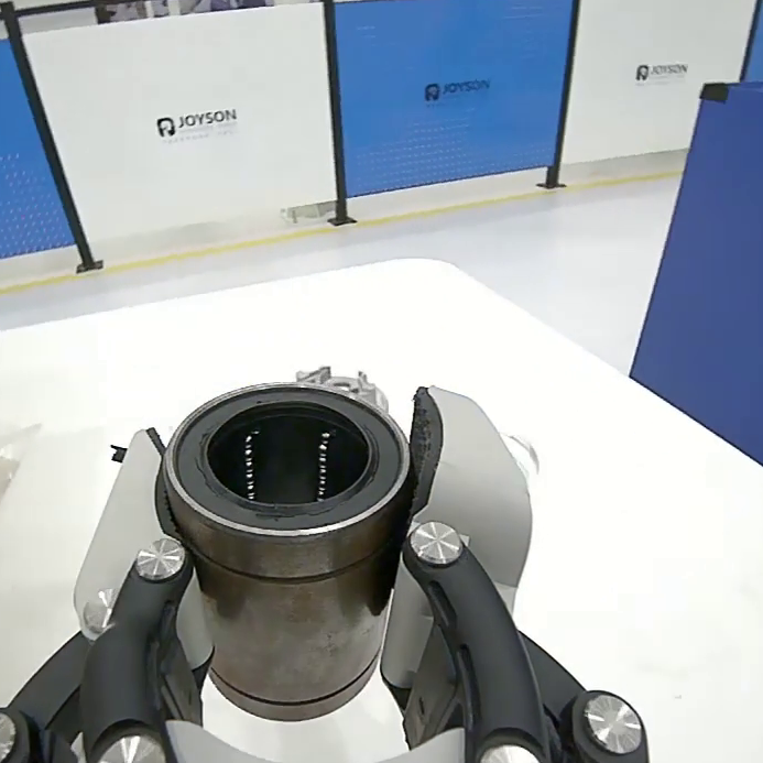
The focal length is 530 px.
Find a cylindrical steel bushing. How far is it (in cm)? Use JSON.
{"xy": [285, 484], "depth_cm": 12.6}
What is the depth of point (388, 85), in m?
2.76
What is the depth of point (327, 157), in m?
2.85
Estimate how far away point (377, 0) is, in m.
2.54
